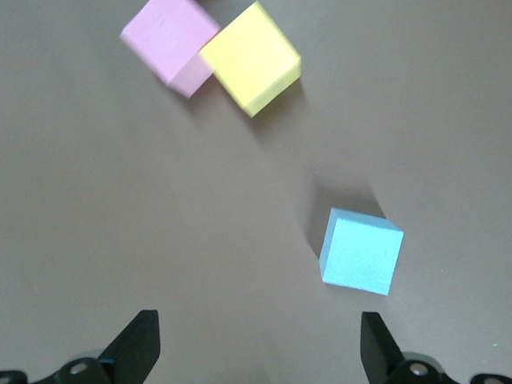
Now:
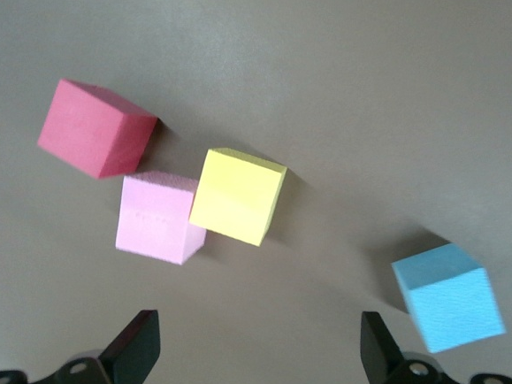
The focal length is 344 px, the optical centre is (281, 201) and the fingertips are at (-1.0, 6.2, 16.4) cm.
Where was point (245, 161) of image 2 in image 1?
[275, 29]
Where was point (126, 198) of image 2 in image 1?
out of view
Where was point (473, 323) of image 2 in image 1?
[369, 274]
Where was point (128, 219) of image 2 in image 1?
[148, 17]
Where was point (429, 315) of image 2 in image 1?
[340, 248]
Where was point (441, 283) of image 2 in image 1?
[366, 227]
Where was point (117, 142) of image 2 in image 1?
out of view
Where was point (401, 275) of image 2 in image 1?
[333, 219]
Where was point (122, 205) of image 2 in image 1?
[150, 2]
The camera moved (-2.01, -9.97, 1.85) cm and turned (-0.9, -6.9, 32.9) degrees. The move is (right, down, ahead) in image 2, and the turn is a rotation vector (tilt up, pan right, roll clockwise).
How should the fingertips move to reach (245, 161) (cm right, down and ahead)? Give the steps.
In image 1: (275, 29)
Lens distortion: small
Without the rotation = (275, 29) rotated by (0.9, 6.9, -32.9) degrees = (220, 44)
Shift in y = 44 - 161 = -117 px
Pixels from centre = 44 - 201 = -157 px
Depth = (focal length · move down - pixels from centre · move ahead) / shift = (344 · (-9.97) - (-157) · 1.85) / (-117) = (-3429.68 - (-290.45)) / (-117) = -3139.23 / (-117) = 26.8 cm
Right of the camera = (x - centre x) · depth / focal length = (245 - 281) · 26.8 / 344 = -2.8 cm
Down from the camera = (y - centre y) · depth / focal length = (161 - 201) · 26.8 / 344 = -3.1 cm
From the fingertips = (right, down, depth) - fingertips = (-2.8, -3.1, 26.8) - (-1.0, 6.2, 16.4) = (-1.8, -9.3, 10.4) cm
If I closed now, would that point be between the fingertips? no
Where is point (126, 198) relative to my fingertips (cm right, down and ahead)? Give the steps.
In image 1: out of view, so can't triangulate
Estimated depth ≈ 28.2 cm
Right of the camera = (x - centre x) · depth / focal length = (126 - 281) · 28.2 / 344 = -12.7 cm
Down from the camera = (y - centre y) · depth / focal length = (198 - 201) · 28.2 / 344 = -0.2 cm
From the fingertips = (right, down, depth) - fingertips = (-12.7, -0.2, 28.2) - (-1.0, 6.2, 16.4) = (-11.7, -6.4, 11.8) cm
If I closed now, would that point be between the fingertips? no
